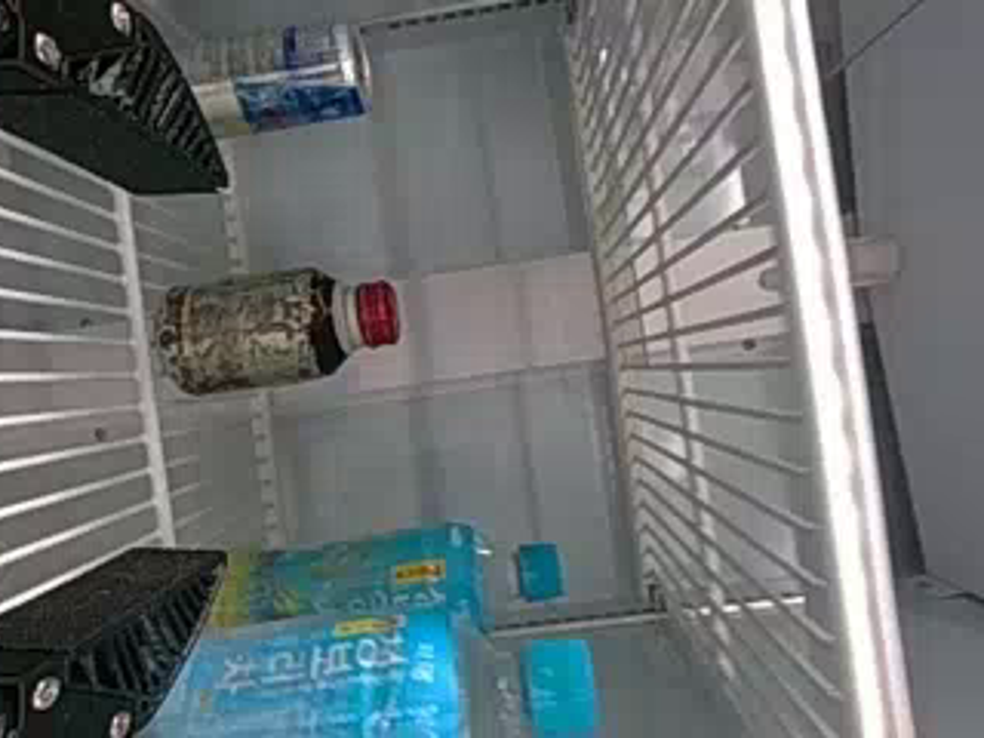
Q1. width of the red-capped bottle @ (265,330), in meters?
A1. 0.059 m or so.

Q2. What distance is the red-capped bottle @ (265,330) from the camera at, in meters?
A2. Roughly 0.358 m from the viewpoint.

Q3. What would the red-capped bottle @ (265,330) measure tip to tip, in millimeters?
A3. 132 mm, roughly.

